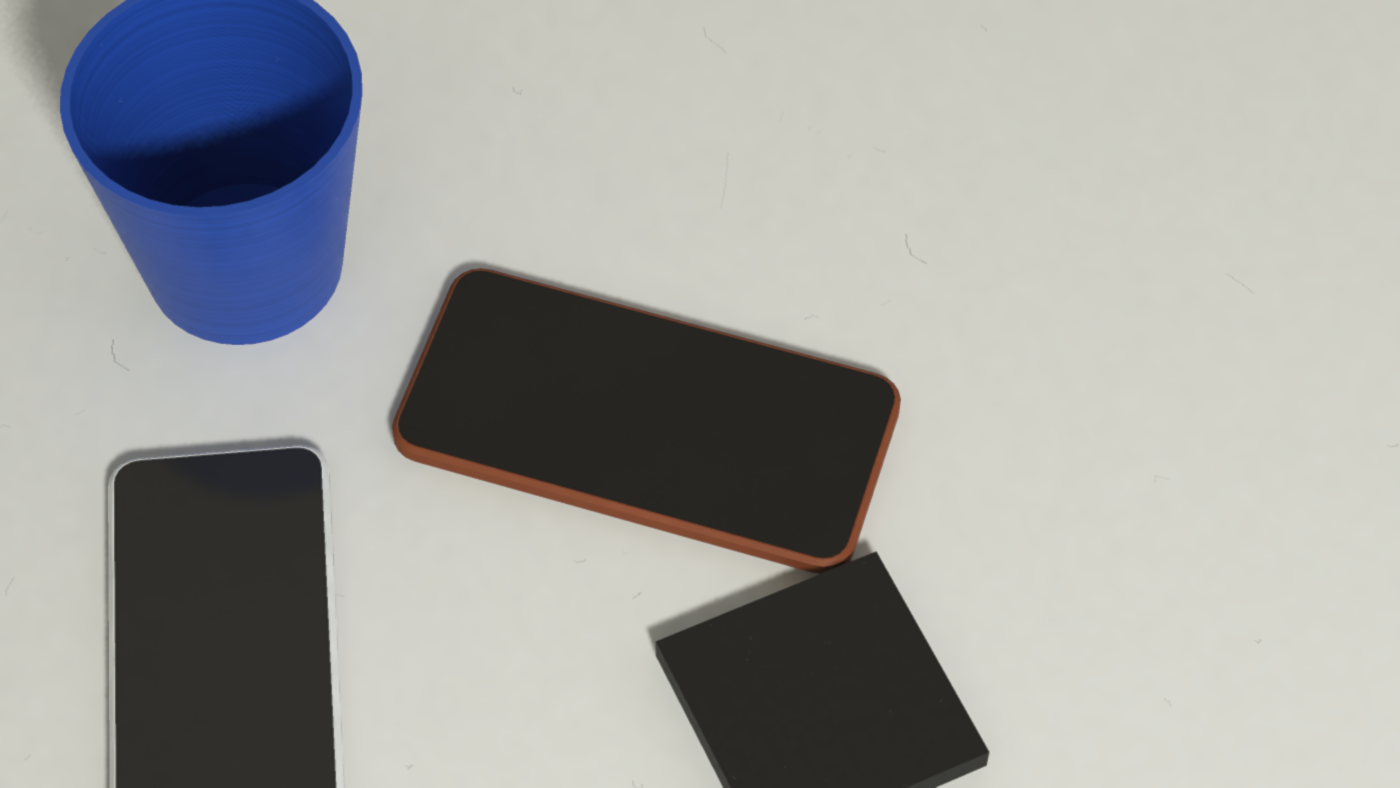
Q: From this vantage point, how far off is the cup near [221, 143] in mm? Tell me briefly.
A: Depth: 1027 mm.
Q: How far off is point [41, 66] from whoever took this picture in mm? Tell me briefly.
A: I'd say 1072 mm.
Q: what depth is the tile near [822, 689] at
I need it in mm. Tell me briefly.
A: 942 mm from the camera.
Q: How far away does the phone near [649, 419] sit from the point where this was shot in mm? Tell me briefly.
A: The camera is 992 mm from the phone near [649, 419].
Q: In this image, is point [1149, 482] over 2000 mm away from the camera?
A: No
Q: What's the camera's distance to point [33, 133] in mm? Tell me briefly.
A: Maybe 1058 mm.
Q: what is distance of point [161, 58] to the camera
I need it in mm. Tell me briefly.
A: About 991 mm.
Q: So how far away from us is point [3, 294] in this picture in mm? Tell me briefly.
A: Roughly 1024 mm from the viewpoint.
